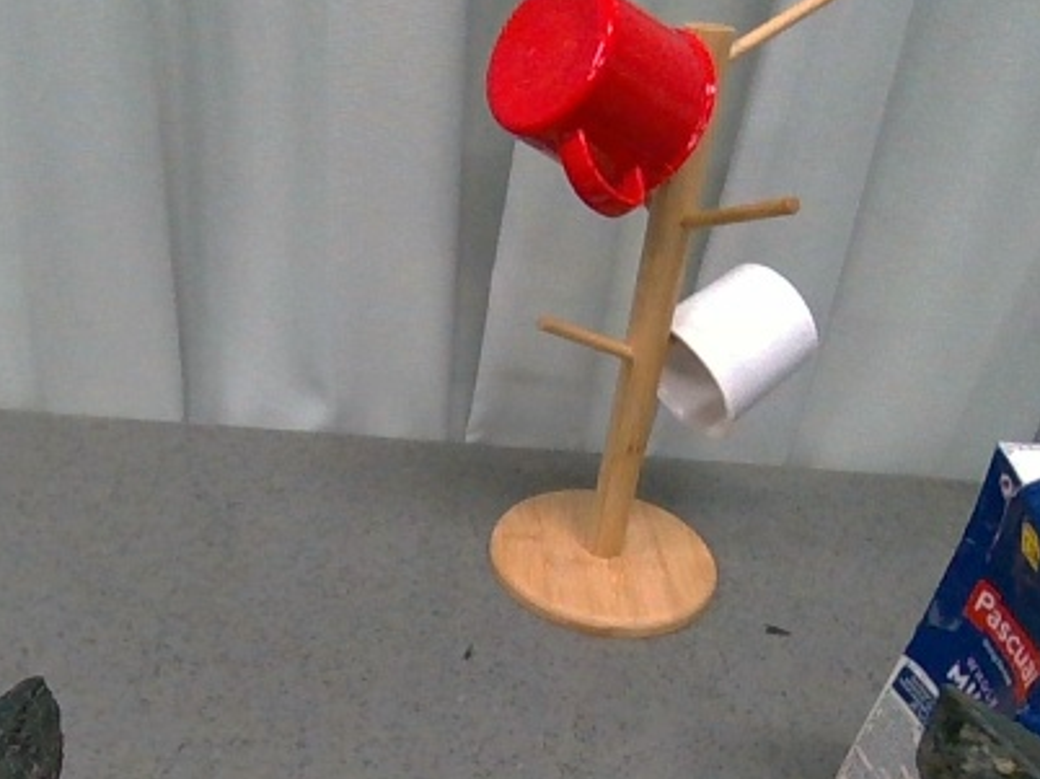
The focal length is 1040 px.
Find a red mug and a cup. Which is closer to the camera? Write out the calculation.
Red mug: pixel (604, 86), depth: about 39.5 cm
Cup: pixel (741, 335), depth: about 51.5 cm
Comparison: 39.5 < 51.5
Answer: red mug
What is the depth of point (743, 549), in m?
0.63
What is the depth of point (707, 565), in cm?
59.2
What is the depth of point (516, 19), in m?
0.42
